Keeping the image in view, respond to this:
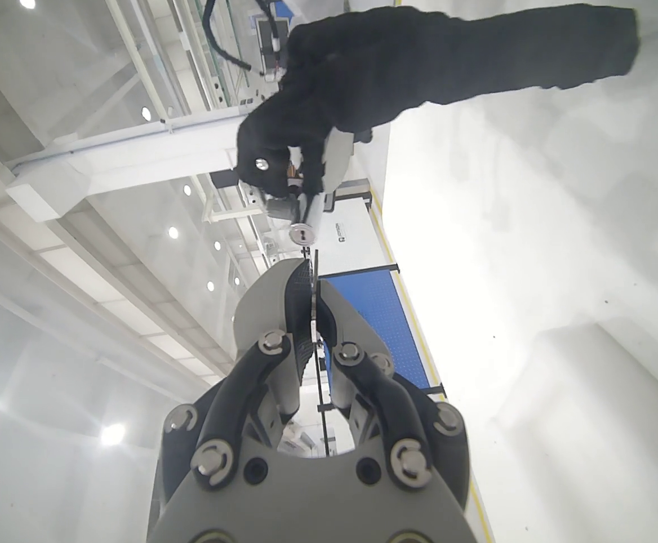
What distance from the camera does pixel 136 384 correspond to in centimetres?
474.6

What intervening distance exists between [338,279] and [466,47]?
2868mm

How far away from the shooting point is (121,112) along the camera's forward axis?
12.504ft

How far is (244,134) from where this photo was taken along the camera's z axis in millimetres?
146

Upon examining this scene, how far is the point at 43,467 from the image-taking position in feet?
9.698

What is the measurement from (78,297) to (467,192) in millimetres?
5570

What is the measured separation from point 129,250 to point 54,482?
350.7cm

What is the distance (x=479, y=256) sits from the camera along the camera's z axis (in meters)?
0.370

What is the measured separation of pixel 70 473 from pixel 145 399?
65.75 inches

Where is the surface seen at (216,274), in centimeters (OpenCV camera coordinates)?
(-264.7, 6.3, 618.2)

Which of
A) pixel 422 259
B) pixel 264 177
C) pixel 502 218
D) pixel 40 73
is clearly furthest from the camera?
pixel 40 73

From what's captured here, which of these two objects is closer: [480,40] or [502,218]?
[480,40]

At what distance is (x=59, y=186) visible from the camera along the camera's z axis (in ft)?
10.412

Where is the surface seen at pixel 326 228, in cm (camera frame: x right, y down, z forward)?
(-3.0, -52.8, 334.7)

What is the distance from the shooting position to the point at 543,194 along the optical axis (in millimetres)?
252

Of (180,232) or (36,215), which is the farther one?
(180,232)

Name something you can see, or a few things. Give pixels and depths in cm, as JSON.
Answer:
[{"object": "key", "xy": [314, 308], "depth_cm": 11.5}, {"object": "round keyhole", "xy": [302, 234], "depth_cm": 16.1}]

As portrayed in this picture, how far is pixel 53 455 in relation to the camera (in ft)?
10.276
